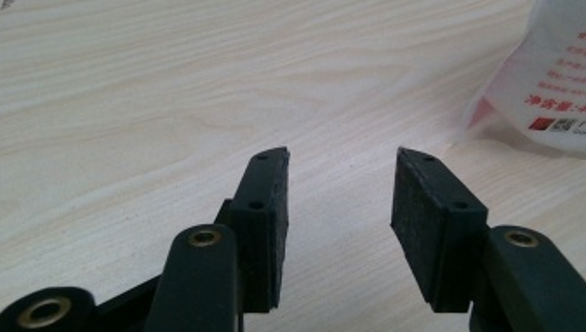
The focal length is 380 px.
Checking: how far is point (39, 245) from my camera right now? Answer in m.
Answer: 0.152 metres
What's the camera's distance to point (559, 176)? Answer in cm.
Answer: 17.2 centimetres
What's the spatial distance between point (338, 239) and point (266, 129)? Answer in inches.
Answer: 2.5 inches
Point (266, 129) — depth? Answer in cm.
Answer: 18.5 centimetres
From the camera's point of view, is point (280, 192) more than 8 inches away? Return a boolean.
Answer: False
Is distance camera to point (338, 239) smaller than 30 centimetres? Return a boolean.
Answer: True
